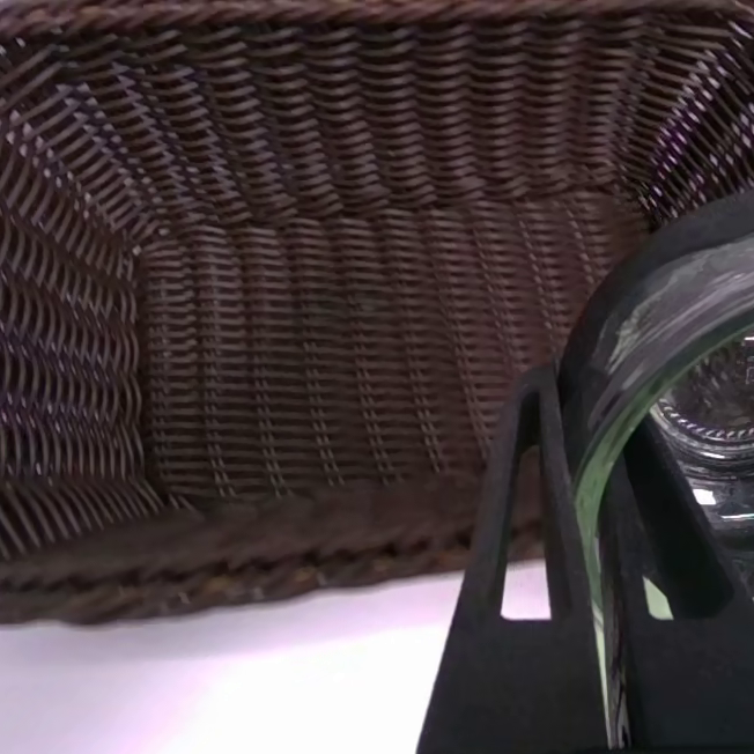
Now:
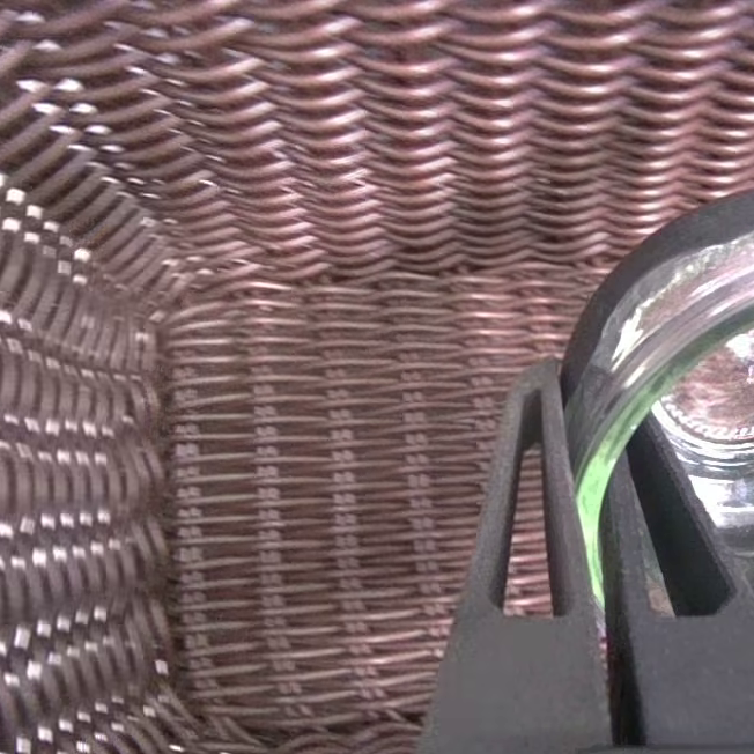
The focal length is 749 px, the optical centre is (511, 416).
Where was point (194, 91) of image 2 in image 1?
[158, 89]
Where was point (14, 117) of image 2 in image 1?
[50, 104]
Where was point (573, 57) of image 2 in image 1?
[378, 60]
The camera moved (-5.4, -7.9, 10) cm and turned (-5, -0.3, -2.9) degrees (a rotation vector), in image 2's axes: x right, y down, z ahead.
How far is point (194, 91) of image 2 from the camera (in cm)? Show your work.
Match in image 1: (158, 89)
Lens distortion: small
With the camera's turn undone = (158, 89) rotated by (5, 0.3, 2.9) degrees = (167, -10)
Parallax in y = -10 - 91 = -101 px
Pixels from centre = -10 - 416 = -426 px
Depth = (focal length × move down - pixels from centre × move ahead) / parallax = (749 × (-7.9) - (-426) × 10) / (-101) = (-5917.1 - (-4260)) / (-101) = -1657.1 / (-101) = 16.4 cm
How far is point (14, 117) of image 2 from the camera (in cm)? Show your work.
Match in image 1: (50, 104)
Lens distortion: too large to triangulate
Depth ≈ 14.9 cm
